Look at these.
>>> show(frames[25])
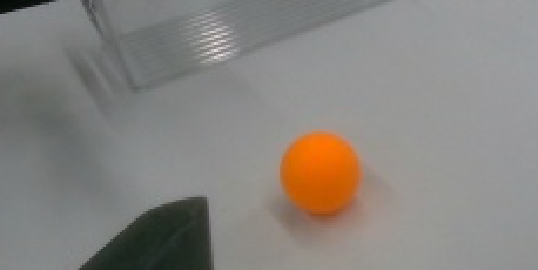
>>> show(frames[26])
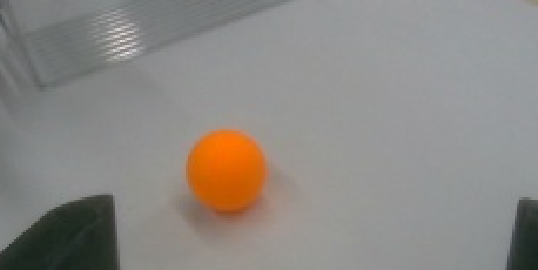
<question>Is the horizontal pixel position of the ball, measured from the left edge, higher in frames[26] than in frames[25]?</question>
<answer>No</answer>
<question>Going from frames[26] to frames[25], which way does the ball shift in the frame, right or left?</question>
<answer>Right</answer>
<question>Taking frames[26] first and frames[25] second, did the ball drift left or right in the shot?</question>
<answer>Right</answer>
